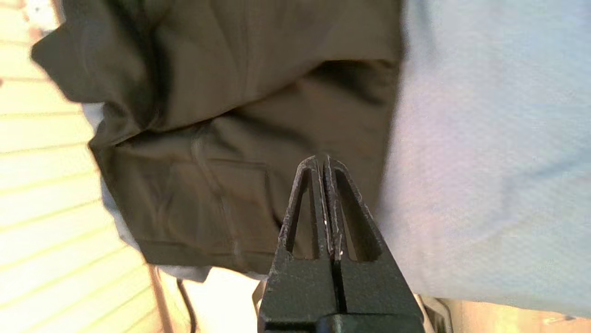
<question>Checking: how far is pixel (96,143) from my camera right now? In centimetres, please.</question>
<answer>Maybe 46.7 cm.</answer>
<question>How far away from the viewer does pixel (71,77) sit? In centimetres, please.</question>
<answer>That's 50.2 cm.</answer>
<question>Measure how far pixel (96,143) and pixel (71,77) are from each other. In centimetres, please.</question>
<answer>Looks like 13.6 cm.</answer>
